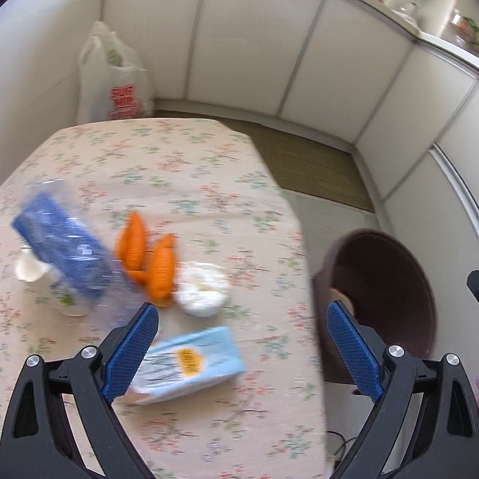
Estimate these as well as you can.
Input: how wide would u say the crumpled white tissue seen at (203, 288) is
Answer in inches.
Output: Roughly 2.2 inches.
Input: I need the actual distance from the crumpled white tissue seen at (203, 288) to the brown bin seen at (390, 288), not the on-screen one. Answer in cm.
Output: About 37.3 centimetres, straight-line.
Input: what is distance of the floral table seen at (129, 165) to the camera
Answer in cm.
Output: Roughly 32.7 centimetres.
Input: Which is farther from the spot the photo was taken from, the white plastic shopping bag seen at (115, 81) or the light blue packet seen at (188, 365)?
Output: The white plastic shopping bag is further.
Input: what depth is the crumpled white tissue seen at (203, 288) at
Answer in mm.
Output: About 229 millimetres from the camera.
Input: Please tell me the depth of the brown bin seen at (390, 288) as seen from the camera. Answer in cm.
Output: Approximately 38.2 centimetres.
